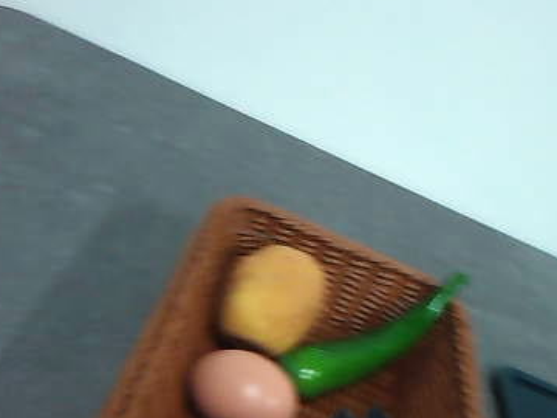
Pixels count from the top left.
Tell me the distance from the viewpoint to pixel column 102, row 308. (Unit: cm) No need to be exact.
44 centimeters
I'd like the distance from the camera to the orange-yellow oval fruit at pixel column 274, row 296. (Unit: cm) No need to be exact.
41 centimeters
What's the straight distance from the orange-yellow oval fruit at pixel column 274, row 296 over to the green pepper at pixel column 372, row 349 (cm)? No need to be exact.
8 centimeters
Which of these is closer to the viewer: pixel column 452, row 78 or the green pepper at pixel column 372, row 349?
The green pepper at pixel column 372, row 349
